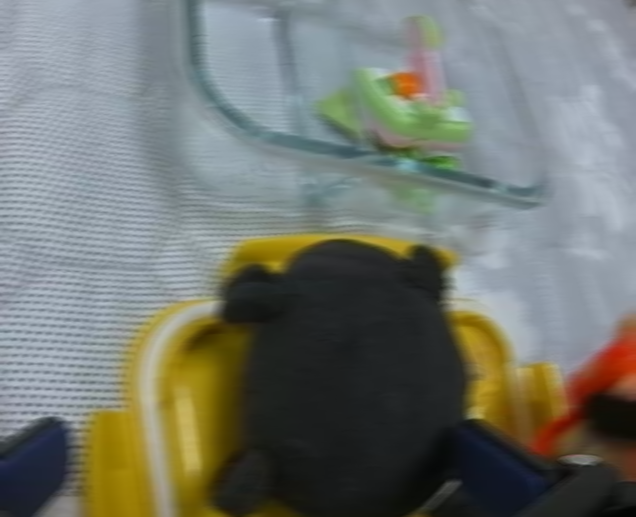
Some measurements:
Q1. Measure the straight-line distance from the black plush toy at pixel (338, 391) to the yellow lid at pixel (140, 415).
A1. 67 millimeters

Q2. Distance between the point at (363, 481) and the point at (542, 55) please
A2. 445 millimeters

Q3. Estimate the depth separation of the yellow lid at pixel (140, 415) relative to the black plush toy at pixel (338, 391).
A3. 28 millimeters

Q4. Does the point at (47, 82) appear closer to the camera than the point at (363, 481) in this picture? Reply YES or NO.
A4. NO

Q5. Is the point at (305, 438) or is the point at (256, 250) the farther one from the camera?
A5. the point at (256, 250)

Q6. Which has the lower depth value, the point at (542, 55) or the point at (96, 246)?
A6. the point at (96, 246)

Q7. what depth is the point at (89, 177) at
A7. 194 millimeters

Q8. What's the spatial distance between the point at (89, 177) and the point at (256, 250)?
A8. 64 millimeters

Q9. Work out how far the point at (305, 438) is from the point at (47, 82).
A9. 156 millimeters

